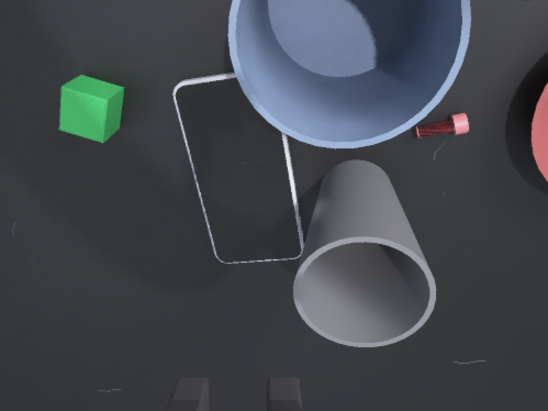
[request] Give the distance from the end effector fingertips to the cup at (x=361, y=274). Measure in cm. Answer in JSON.
[reply] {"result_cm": 18.3}
[request] how far do I still have to push forward to be even with the bolt at (x=446, y=126)
Measure in cm. Answer in JSON.
[reply] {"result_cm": 18.8}
[request] The cube at (x=90, y=108) is the target. How far do I shift sideways and vertically to align in cm? Answer in JSON. Use signs: + is left and up.
[reply] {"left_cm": 10.4, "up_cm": 7.6}
[request] Figure out whether the spot at pixel (x=6, y=122) lies left or right of the hand. Answer in JSON.
[reply] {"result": "left"}
[request] is it lined up with the phone at (x=239, y=171) within 2 cm or not
Answer in JSON.
[reply] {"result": false}
[request] how far left-right is the spot at pixel (x=272, y=107) relative to the hand
Measure in cm. Answer in JSON. Use signs: + is left.
[reply] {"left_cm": -1.0}
[request] Distance from the jaw tips to the cube at (x=90, y=108) along the approach axis in cm? Answer in JSON.
[reply] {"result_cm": 18.8}
[request] How far must the jaws travel forward to reach the level of the mug at (x=348, y=33) in cm? Answer in JSON.
[reply] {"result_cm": 18.3}
